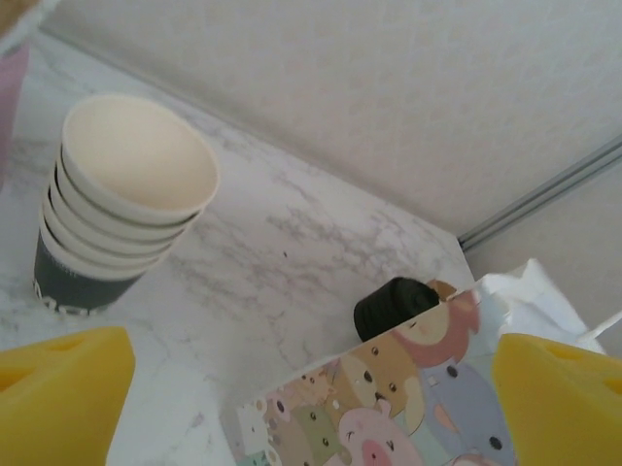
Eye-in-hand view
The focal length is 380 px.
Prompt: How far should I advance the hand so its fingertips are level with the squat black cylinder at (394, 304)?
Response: Looks like 305 millimeters.

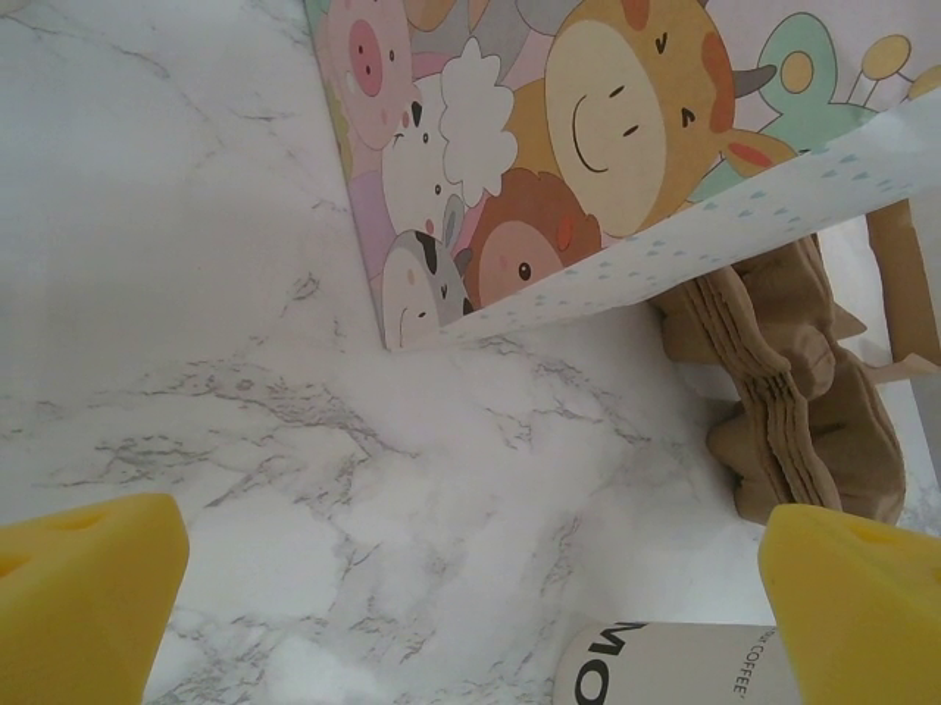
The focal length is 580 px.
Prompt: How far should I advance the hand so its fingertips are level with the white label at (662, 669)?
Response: Looks like 56 millimeters.

